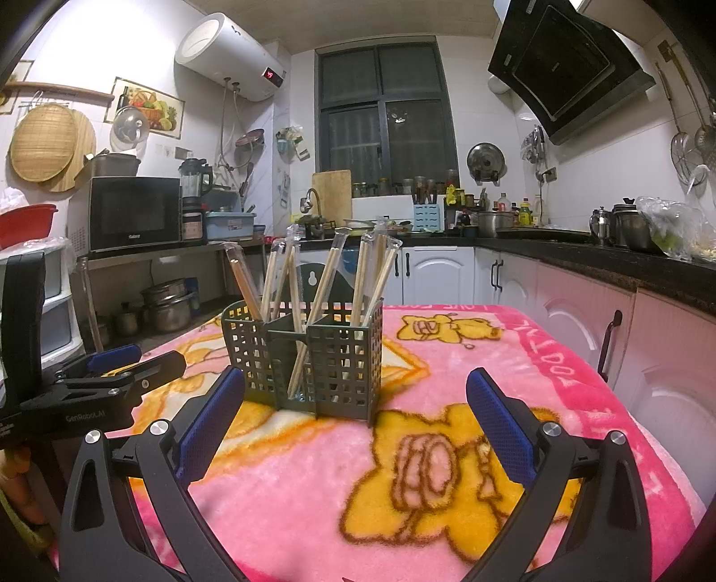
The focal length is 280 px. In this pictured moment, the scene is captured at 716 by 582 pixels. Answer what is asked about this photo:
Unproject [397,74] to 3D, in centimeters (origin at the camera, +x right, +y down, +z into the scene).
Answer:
(37.4, -195.3, 184.7)

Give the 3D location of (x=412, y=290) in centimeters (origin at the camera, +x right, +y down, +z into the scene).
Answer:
(32.0, -1.8, 152.0)

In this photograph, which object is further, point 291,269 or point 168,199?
point 168,199

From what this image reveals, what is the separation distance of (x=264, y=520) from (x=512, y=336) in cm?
46.4

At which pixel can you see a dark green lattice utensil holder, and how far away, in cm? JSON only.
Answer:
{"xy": [309, 358], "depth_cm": 27.3}

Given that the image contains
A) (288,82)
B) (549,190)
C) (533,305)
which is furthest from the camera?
(288,82)

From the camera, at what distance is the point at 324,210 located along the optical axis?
204.7 cm

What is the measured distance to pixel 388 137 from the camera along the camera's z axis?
1999 millimetres

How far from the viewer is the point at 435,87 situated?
5.841 feet

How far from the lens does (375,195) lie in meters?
2.039

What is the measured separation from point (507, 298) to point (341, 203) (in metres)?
1.498

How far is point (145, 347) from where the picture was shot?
81.3 cm

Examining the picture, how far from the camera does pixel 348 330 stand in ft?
0.826

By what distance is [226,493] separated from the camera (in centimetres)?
16.2

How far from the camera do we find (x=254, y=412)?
0.930 ft

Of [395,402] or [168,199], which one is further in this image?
[168,199]

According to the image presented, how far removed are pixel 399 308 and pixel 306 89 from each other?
2.284 m

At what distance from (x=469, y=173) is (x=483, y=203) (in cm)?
27.4
